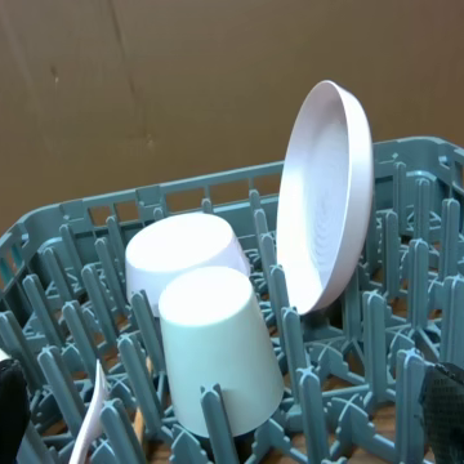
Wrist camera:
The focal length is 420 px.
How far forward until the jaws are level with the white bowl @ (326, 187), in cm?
26.5 cm
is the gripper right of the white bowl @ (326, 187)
No
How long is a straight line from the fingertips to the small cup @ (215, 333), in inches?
5.3 in
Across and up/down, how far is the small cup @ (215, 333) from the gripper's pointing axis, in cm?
Left: 0.5 cm / down: 7.4 cm
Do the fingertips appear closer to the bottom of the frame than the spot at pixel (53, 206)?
Yes
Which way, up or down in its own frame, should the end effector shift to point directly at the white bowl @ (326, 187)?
Down
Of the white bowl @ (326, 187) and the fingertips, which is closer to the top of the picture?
The white bowl @ (326, 187)
